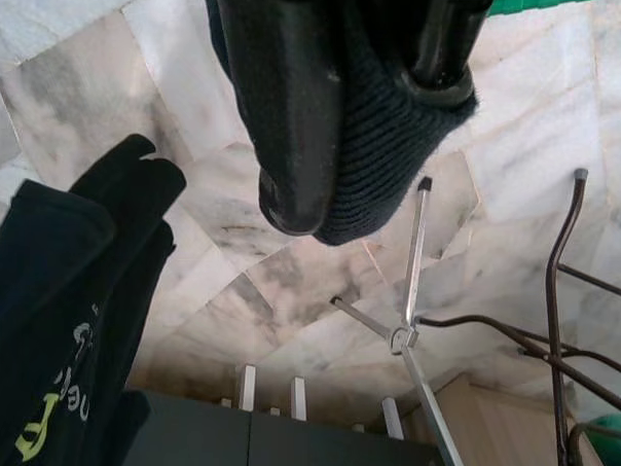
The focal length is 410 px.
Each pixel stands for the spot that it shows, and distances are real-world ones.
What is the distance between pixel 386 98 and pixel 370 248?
104.0 cm

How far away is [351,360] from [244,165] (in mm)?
841

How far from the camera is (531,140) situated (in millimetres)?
932

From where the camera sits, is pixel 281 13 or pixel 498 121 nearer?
pixel 281 13

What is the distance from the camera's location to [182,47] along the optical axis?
773mm

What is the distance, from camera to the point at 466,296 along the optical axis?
1249 millimetres

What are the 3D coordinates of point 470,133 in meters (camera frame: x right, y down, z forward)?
(0.355, -0.222, 0.912)

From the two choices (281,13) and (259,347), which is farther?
(259,347)

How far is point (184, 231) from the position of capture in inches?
40.89

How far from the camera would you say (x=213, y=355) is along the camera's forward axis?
1.38 metres

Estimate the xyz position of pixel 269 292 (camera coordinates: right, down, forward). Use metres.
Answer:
(-0.119, 0.173, 1.197)

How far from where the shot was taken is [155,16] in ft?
2.43

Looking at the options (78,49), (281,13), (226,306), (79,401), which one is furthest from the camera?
(226,306)

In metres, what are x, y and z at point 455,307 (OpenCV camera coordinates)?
(0.455, 0.231, 1.278)

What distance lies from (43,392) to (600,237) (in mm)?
1308

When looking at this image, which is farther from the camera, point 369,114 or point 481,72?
point 481,72

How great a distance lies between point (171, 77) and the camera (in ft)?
2.64

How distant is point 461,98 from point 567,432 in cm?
101.8

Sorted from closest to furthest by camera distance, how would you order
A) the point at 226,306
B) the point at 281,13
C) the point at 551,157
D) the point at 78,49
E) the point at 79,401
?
the point at 281,13, the point at 79,401, the point at 78,49, the point at 551,157, the point at 226,306

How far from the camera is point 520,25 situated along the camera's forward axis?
78.6 centimetres

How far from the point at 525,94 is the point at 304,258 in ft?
2.11

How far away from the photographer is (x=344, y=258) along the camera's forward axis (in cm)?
112.2

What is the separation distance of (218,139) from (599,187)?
94.3cm
